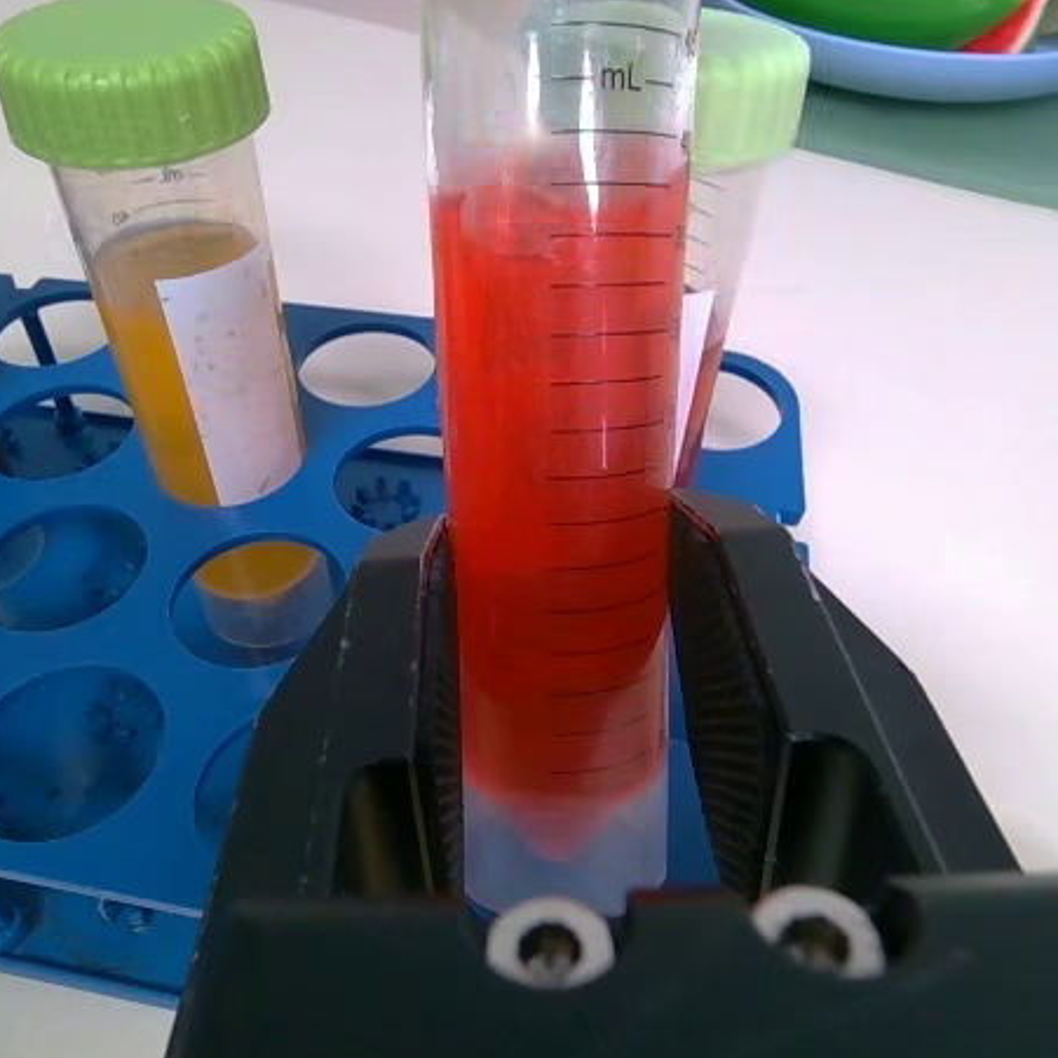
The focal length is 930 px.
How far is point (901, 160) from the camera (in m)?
0.359
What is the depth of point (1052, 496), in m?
0.234
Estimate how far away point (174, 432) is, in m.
0.151
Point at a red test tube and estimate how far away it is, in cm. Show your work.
Position in the image: (552, 407)
Opposite edges: (443, 432), (673, 436)
Apparent span = √((673 - 443)² + (436 - 432)²) = 230 px
True span ≈ 2.5 cm
Depth = focal length · true span / apparent span = 930 · 2.5 / 230 = 10.1 cm
